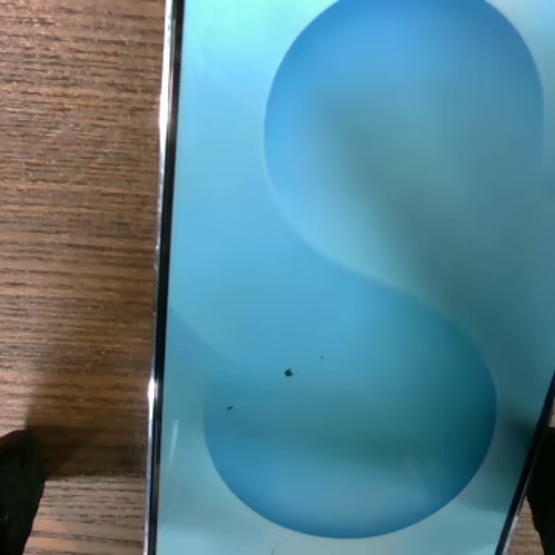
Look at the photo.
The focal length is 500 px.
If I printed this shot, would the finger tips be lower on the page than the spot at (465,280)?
yes

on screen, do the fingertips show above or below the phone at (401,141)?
below

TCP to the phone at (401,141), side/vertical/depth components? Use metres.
right by 0.018 m, up by 0.058 m and forward by 0.006 m

